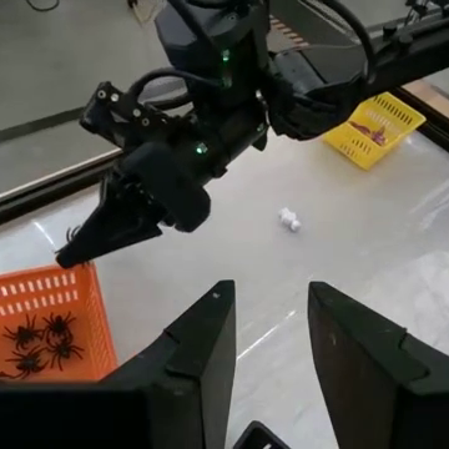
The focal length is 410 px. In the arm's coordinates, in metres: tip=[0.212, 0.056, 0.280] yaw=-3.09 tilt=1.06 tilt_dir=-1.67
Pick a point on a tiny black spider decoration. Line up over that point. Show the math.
Tiny black spider decoration: pixel (26, 334)
Where the gripper would land: below the picture
Error right in the picture ≈ -0.131 m
Error up in the picture ≈ 0.103 m
Picture right, in the arm's axes = (cos(yaw), sin(yaw)) = (cos(-3.09), sin(-3.09)) = (-0.999, -0.052)
Picture up, in the arm's axes = (-sin(yaw), cos(yaw)) = (0.052, -0.999)
Move = error right · picture right + error up · picture up = -0.131 · (-0.999, -0.052) + 0.103 · (0.052, -0.999) = (0.136, -0.096) m
Goal = tip + move = (0.212, 0.056) + (0.136, -0.096) = (0.348, -0.040) m
Length of the move = √(0.136² + (-0.096)²) = 0.166 m
Already lined up (within 0.02 m)? 0.166 ≥ 0.02, so no
